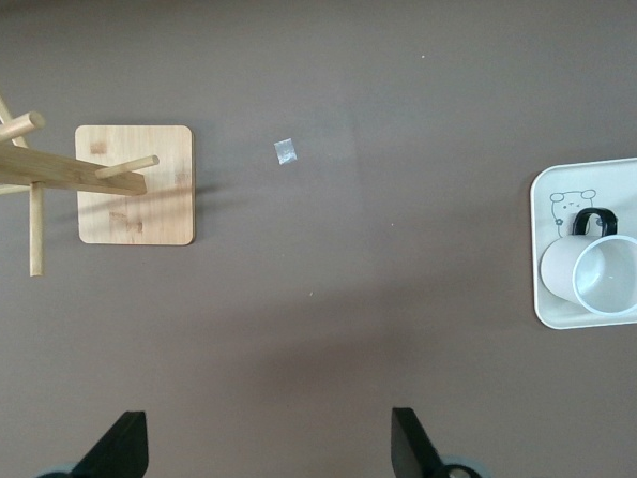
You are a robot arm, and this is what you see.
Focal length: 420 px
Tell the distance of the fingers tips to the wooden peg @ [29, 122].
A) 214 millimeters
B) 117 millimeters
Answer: A)
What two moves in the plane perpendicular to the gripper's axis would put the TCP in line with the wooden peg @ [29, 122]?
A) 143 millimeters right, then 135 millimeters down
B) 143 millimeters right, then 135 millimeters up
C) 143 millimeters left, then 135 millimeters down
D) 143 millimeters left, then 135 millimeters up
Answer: D)
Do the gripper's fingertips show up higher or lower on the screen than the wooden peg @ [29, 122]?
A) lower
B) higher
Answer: A)
